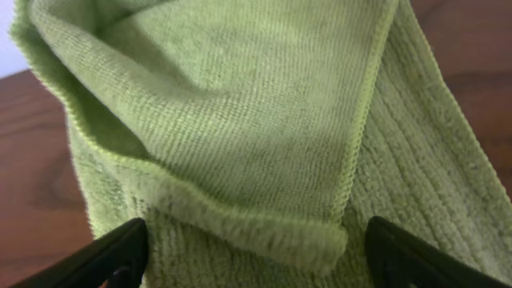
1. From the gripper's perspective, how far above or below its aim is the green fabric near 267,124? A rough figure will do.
Up: 0.03 m
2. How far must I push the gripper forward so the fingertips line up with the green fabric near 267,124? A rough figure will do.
Around 0.03 m
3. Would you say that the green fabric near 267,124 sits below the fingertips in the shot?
No
